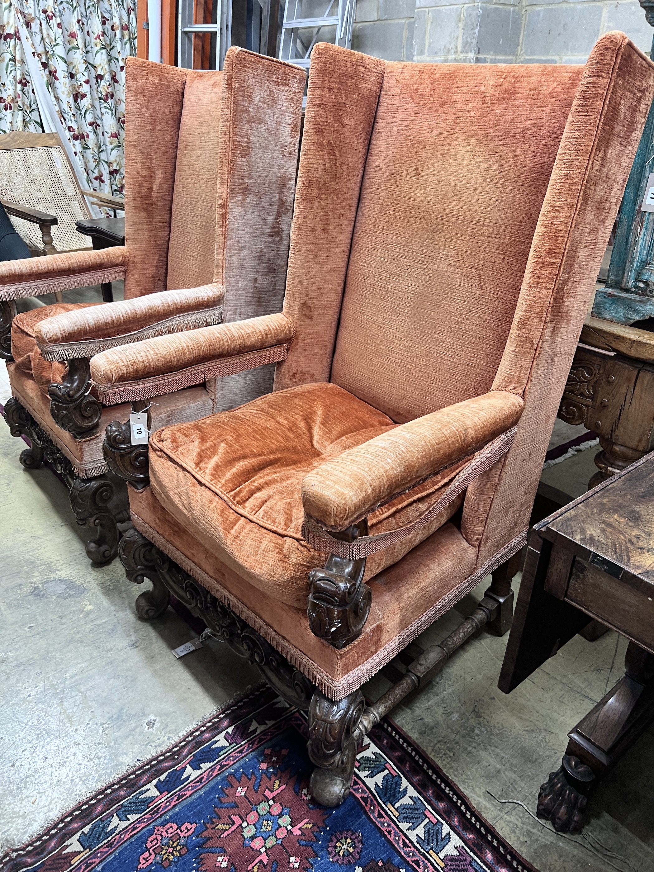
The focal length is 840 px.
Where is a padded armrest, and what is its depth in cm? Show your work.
Location: (405, 457)
Endpoints: (305, 509), (520, 398)
Span in the image = sqrt((520 - 305)^2 + (509 - 398)^2) = 242 px
True span: about 36.1 cm
Depth = focal length * true span / span in the image = 840 * 36.1 / 242 = 125.3 cm
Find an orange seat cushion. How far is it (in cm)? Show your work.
Location: (267, 480)
Endpoints: (150, 477), (459, 503)
Span in the image = sqrt((459 - 150)^2 + (503 - 477)^2) = 310 px
True span: about 56.9 cm
Depth = focal length * true span / span in the image = 840 * 56.9 / 310 = 154.2 cm
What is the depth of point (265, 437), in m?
1.660
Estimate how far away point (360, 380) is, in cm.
187.7
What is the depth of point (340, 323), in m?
1.920
